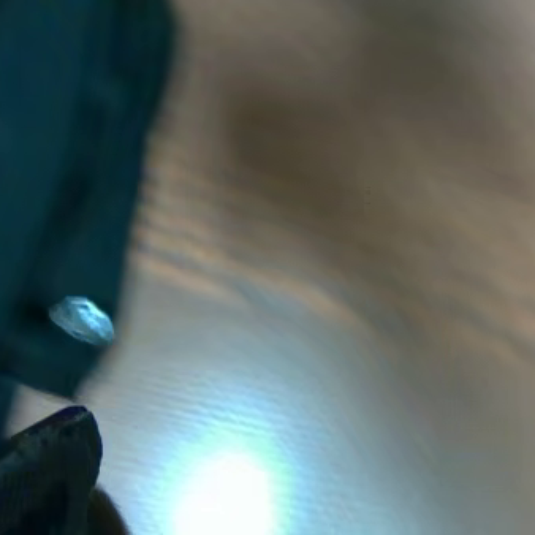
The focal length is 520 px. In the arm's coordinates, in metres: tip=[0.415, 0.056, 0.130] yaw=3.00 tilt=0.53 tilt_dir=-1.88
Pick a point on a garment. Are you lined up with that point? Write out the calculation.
Garment: at (0, 59)
Going straight down, the gripper lands at: (312, 346)
Error right in the picture ≈ -0.127 m
Error up in the picture ≈ 0.117 m
Picture right, in the arm's axes = (cos(yaw), sin(yaw)) = (cos(3.00), sin(3.00)) = (-0.990, 0.141)
Picture up, in the arm's axes = (-sin(yaw), cos(yaw)) = (-0.141, -0.990)
Move = error right × picture right + error up × picture up = -0.127 × (-0.990, 0.141) + 0.117 × (-0.141, -0.990) = (0.109, -0.134) m
Goal = tip + move = (0.415, 0.056) + (0.109, -0.134) = (0.524, -0.078) m
Length of the move = √(0.109² + (-0.134)²) = 0.173 m
Lined up (within 0.02 m)? 0.173 ≥ 0.02, so no
